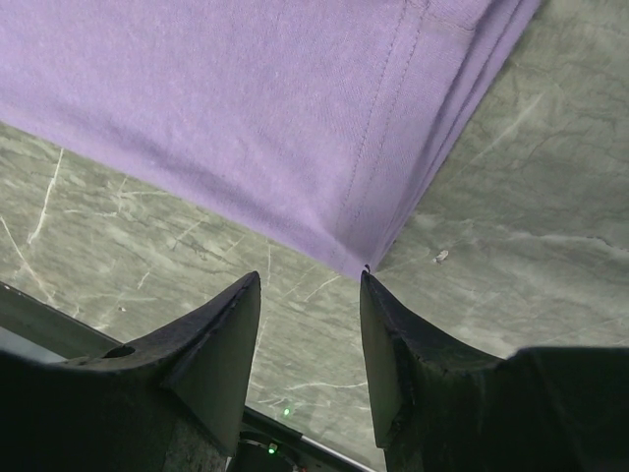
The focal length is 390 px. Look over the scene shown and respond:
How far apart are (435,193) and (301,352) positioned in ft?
0.53

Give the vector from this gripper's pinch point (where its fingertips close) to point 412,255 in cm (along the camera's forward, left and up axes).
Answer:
(2.2, -4.5, 0.9)

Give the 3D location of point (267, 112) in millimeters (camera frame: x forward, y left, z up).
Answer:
(147, 21, 46)

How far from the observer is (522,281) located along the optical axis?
16.1cm

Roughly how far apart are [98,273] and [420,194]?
248 mm

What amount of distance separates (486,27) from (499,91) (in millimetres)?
20

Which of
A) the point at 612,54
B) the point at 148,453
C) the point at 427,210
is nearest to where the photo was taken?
the point at 148,453

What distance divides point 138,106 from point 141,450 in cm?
14.7

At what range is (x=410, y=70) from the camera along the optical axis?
0.389 feet

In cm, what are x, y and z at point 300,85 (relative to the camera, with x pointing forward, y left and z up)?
(13.5, 0.8, 5.2)

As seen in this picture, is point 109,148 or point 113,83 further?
point 109,148

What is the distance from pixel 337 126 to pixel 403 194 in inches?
1.42

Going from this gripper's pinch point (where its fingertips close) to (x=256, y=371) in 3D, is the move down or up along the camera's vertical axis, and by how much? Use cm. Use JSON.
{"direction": "down", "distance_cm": 9.0}

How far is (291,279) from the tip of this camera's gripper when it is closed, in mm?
64

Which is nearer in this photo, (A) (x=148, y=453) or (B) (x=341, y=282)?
(A) (x=148, y=453)

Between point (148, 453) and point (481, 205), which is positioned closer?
point (148, 453)

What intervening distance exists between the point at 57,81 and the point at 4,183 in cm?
11.5

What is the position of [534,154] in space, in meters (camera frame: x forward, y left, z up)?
(0.125, -0.069, 0.026)

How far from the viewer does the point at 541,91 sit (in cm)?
11.2

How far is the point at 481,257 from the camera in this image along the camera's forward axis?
0.523 ft

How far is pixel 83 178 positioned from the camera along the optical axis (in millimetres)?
212

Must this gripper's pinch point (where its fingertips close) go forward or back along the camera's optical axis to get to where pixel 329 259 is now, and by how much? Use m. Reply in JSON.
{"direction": "forward", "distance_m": 0.036}

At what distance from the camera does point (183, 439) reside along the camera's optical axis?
0.07 metres

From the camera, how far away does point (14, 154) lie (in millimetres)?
219

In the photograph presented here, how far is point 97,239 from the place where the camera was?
25.1 centimetres

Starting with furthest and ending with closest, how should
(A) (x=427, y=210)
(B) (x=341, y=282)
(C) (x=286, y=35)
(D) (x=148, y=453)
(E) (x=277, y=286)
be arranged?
1. (E) (x=277, y=286)
2. (B) (x=341, y=282)
3. (A) (x=427, y=210)
4. (C) (x=286, y=35)
5. (D) (x=148, y=453)

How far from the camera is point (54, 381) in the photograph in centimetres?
4.2
